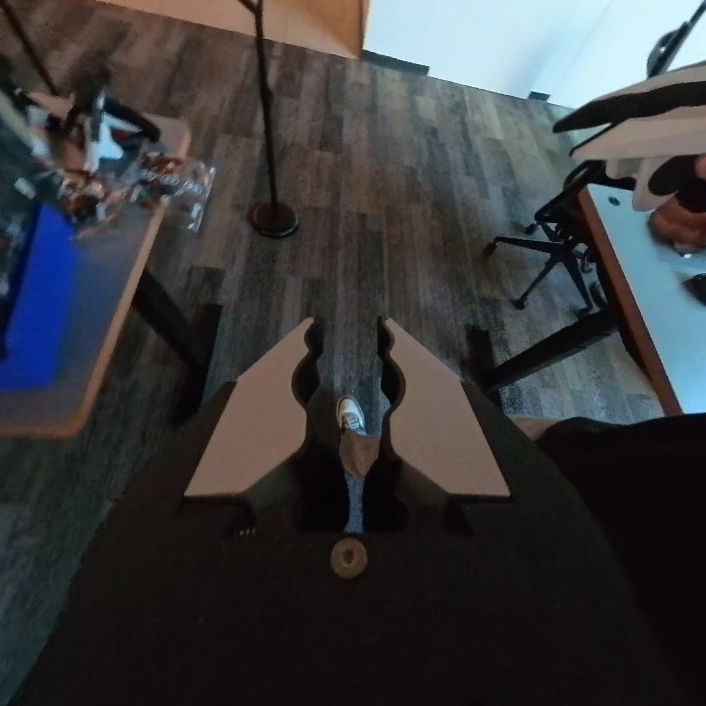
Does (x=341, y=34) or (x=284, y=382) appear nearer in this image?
(x=284, y=382)

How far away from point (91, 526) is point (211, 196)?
5.116 feet

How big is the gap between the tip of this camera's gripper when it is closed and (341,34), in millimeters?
3612

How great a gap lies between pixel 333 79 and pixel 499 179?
57.57 inches

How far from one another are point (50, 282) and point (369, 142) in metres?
2.12

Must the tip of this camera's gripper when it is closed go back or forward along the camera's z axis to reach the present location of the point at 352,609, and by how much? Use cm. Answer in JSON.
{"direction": "back", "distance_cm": 10.9}

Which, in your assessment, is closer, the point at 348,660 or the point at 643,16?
the point at 348,660

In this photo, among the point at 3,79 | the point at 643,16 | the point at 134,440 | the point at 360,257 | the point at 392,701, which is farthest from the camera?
the point at 643,16

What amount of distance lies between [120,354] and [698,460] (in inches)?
60.86

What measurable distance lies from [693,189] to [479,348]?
54.58 inches

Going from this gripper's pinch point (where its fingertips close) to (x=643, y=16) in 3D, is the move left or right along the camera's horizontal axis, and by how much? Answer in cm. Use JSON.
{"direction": "right", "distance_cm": 212.2}

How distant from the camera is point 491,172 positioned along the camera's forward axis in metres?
2.12

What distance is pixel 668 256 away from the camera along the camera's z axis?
802 millimetres

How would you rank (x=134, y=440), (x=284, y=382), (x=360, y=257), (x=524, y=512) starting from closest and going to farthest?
1. (x=524, y=512)
2. (x=284, y=382)
3. (x=134, y=440)
4. (x=360, y=257)

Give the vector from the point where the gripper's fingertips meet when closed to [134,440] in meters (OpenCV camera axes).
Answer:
(-0.804, 0.336, 0.937)

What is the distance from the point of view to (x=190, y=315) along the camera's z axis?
1.32 m

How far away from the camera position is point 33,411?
0.44 meters

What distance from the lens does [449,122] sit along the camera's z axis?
228.8 cm

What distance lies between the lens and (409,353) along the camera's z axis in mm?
109

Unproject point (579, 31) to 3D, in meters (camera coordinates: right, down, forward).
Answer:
(1.709, -2.431, 2.237)

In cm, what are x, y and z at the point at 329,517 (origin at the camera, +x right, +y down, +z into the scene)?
(-6.6, 46.5, 83.9)

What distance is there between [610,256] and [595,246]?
0.281 feet

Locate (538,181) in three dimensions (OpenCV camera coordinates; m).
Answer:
(1.352, -1.256, 2.164)

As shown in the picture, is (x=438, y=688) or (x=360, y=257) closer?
(x=438, y=688)

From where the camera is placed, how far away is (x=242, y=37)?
227.2cm

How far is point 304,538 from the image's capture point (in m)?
0.05

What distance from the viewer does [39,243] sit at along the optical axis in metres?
0.45
